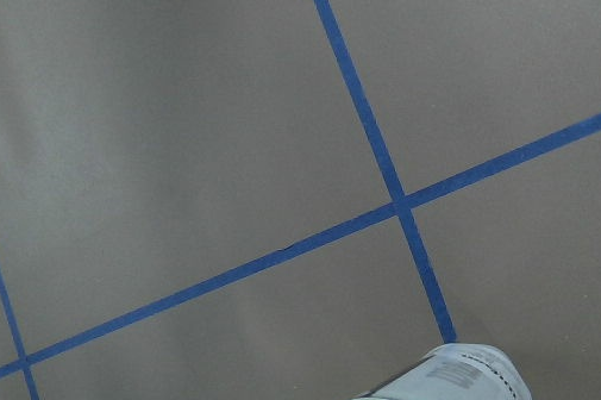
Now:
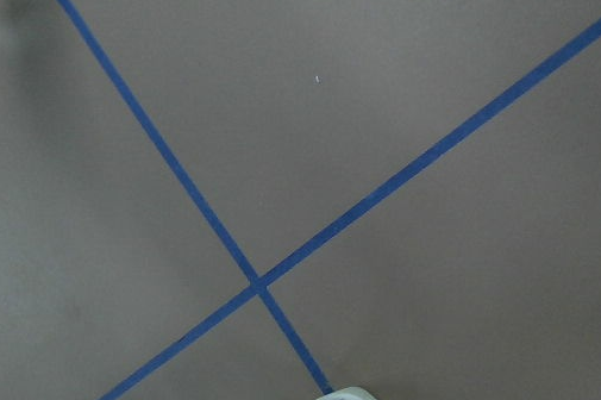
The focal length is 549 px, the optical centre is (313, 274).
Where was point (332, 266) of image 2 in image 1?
[503, 200]
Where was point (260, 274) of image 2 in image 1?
[407, 193]
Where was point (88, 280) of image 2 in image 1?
[193, 156]
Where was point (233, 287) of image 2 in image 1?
[370, 203]
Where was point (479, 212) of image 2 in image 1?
out of view
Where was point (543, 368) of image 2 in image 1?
out of view
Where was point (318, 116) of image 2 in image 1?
[537, 12]
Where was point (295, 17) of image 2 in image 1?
out of view
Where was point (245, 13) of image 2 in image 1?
out of view
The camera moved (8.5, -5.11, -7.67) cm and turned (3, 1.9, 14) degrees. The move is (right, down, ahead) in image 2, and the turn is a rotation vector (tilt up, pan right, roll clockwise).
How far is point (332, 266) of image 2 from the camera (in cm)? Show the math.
Same point in image 1: (503, 200)
Lens distortion: small
With the camera's turn undone = (503, 200) rotated by (-3, -1.9, -14) degrees = (462, 189)
Shift in x = 462 - 332 = 130 px
Pixels from centre = 462 - 313 = 149 px
Depth = (focal length × move right - pixels from centre × move ahead) / shift = (549 × 8.5 - 149 × (-7.67)) / 130 = (4666.5 - (-1142.83)) / 130 = 5809.33 / 130 = 44.7 cm
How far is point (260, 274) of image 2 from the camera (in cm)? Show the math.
Same point in image 1: (407, 193)
Lens distortion: small
With the camera's turn undone = (407, 193) rotated by (-3, -1.9, -14) degrees = (369, 204)
Shift in x = 369 - 260 = 109 px
Pixels from centre = 369 - 313 = 56 px
Depth = (focal length × move right - pixels from centre × move ahead) / shift = (549 × 8.5 - 56 × (-7.67)) / 109 = (4666.5 - (-429.52)) / 109 = 5096.02 / 109 = 46.8 cm
